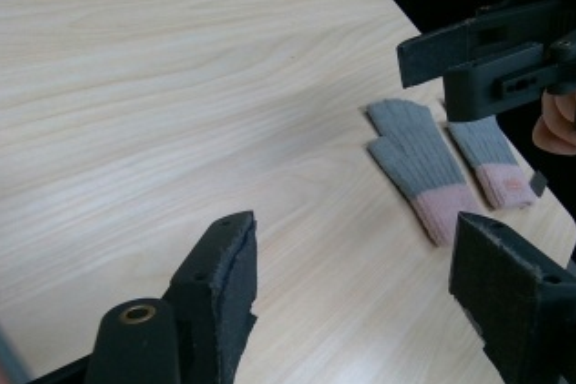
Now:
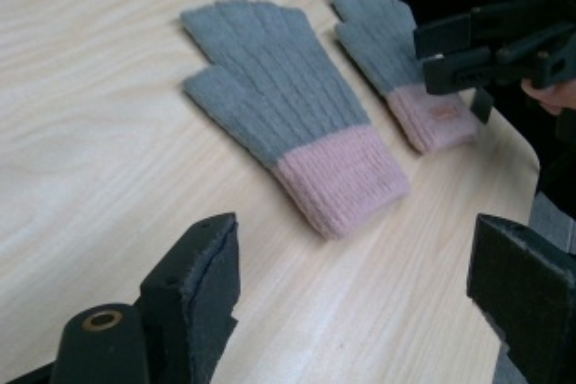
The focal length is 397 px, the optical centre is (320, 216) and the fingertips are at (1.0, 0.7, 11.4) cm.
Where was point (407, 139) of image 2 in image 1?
[486, 198]
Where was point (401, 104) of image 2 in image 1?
[485, 175]
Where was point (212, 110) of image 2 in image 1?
[382, 161]
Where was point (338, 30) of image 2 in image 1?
[448, 121]
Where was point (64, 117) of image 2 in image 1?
[316, 154]
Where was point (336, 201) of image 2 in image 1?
[448, 224]
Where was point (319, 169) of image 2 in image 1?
[439, 204]
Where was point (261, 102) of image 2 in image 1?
[407, 161]
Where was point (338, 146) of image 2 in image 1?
[448, 194]
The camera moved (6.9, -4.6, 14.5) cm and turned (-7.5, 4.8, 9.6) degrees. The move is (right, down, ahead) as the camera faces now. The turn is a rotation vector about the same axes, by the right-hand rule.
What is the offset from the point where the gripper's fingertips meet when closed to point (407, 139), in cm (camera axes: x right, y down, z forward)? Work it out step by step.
In image 1: (486, 198)
Lens distortion: small
Without the rotation = (486, 198) rotated by (7.5, -4.8, -9.6) degrees = (441, 122)
Parallax in x = 441 - 407 = 34 px
Pixels from centre = 441 - 320 = 121 px
Depth = (focal length · move right - pixels from centre · move ahead) / parallax = (397 · 6.9 - 121 · 14.5) / 34 = (2739.3 - 1754.5) / 34 = 984.8 / 34 = 29.0 cm
Right of the camera = (x - centre x) · depth / focal length = (407 - 320) · 29.0 / 397 = 6.4 cm
Down from the camera = (y - centre y) · depth / focal length = (139 - 216) · 29.0 / 397 = -5.6 cm
From the fingertips = (right, down, depth) - fingertips = (6.4, -5.6, 29.0) - (1.0, 0.7, 11.4) = (5.4, -6.3, 17.6) cm
Would closing now pinch that exact spot? no
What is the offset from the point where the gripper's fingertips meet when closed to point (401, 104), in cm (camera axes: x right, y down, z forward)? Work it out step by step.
In image 1: (485, 175)
Lens distortion: small
Without the rotation = (485, 175) rotated by (7.5, -4.8, -9.6) degrees = (438, 99)
Parallax in x = 438 - 401 = 37 px
Pixels from centre = 438 - 320 = 118 px
Depth = (focal length · move right - pixels from centre · move ahead) / parallax = (397 · 6.9 - 118 · 14.5) / 37 = (2739.3 - 1711) / 37 = 1028.3 / 37 = 27.8 cm
Right of the camera = (x - centre x) · depth / focal length = (401 - 320) · 27.8 / 397 = 5.7 cm
Down from the camera = (y - centre y) · depth / focal length = (104 - 216) · 27.8 / 397 = -7.8 cm
From the fingertips = (right, down, depth) - fingertips = (5.7, -7.8, 27.8) - (1.0, 0.7, 11.4) = (4.7, -8.5, 16.4) cm
Would closing now pinch that exact spot? no
